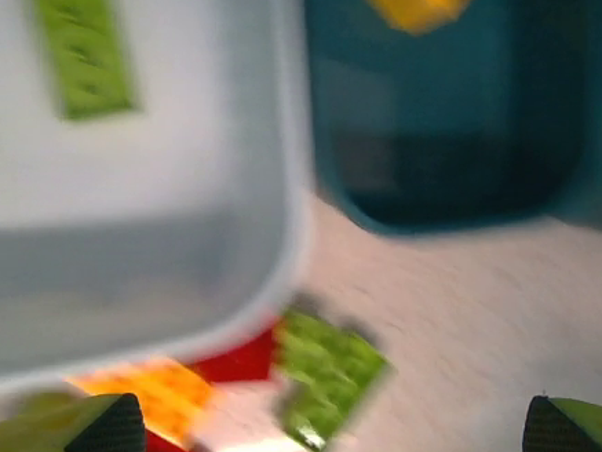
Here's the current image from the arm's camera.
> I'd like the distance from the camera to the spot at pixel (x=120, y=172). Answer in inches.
9.7 inches
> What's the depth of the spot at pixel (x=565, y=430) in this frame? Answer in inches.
3.0 inches
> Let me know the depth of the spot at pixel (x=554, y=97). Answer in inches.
11.3 inches
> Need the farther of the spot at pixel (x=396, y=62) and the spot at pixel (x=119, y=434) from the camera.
The spot at pixel (x=396, y=62)
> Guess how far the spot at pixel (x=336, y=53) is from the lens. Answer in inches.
11.0 inches
